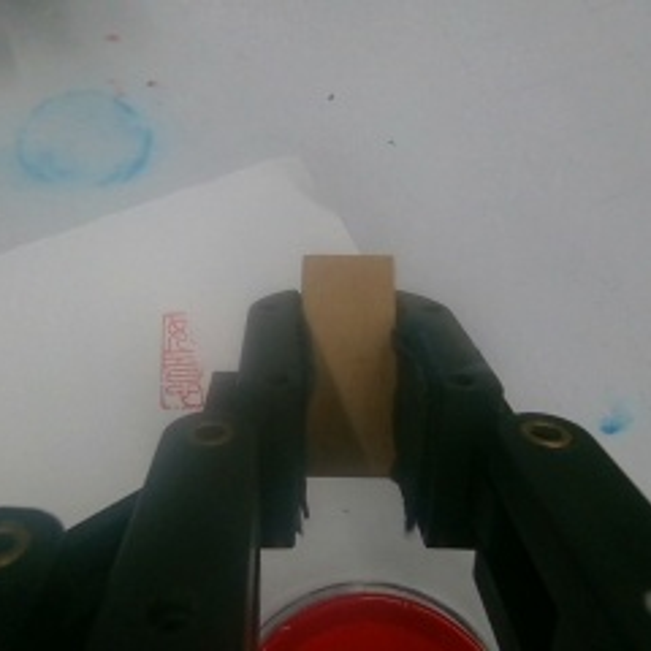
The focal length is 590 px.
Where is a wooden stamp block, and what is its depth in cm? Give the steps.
Location: (348, 356)
Endpoints: (347, 255), (353, 474)
Size in pixels = sqrt((353 - 347)^2 + (474 - 255)^2) = 219 px
Physical size: about 3.6 cm
Distance from the camera = focal length * physical size / size in pixels = 590 * 3.6 / 219 = 9.7 cm
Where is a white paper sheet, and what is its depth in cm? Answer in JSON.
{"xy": [33, 367], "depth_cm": 18.0}
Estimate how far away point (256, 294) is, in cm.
19.7
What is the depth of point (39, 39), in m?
0.232
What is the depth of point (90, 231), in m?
0.201
